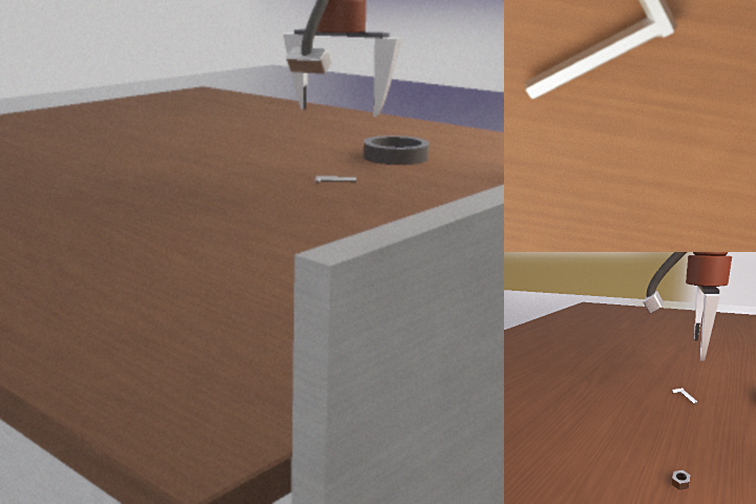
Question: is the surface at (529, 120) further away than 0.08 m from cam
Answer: yes

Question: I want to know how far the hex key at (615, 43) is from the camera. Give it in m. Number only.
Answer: 0.158

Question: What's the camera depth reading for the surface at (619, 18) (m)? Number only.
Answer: 0.160

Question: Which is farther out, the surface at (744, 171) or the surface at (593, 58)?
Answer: surface at (744, 171)

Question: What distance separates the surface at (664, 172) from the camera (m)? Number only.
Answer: 0.192

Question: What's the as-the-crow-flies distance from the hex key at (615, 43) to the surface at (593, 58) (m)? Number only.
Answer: 0.009

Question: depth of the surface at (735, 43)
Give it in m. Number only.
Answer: 0.166

